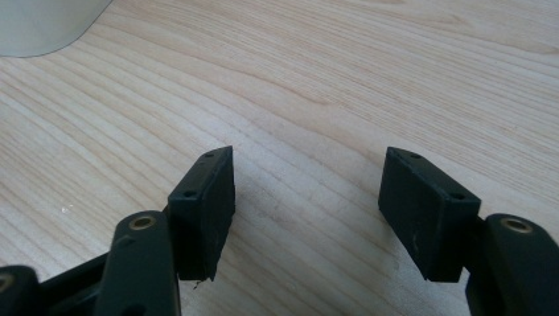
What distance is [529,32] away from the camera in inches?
6.14

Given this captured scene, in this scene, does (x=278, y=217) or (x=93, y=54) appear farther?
(x=93, y=54)

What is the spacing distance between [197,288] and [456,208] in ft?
0.266

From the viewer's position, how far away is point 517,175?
0.115m

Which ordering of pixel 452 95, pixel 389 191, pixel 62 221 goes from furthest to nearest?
pixel 452 95
pixel 62 221
pixel 389 191

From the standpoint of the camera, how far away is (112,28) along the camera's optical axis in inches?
6.42

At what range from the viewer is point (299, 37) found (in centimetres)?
15.7

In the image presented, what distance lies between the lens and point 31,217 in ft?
0.357

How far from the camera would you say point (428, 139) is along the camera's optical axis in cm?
12.4

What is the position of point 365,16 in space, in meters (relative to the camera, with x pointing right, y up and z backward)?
(0.050, 0.082, -0.165)

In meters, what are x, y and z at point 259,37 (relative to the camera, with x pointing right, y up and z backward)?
(-0.011, 0.066, -0.157)

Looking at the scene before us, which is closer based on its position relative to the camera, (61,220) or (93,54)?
(61,220)

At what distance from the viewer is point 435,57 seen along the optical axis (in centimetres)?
14.8

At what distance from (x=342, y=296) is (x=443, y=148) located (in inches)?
2.94

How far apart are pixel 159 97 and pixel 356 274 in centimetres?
11.6

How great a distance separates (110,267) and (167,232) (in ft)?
0.040

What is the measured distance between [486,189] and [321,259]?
72mm

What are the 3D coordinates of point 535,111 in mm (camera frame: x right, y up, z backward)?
(117, 21, -130)

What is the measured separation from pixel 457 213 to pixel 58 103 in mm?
167

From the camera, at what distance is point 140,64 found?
14.9cm

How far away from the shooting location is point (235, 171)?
11.8cm

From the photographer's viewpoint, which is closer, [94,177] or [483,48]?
[94,177]

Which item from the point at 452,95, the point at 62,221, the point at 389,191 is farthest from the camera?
the point at 452,95
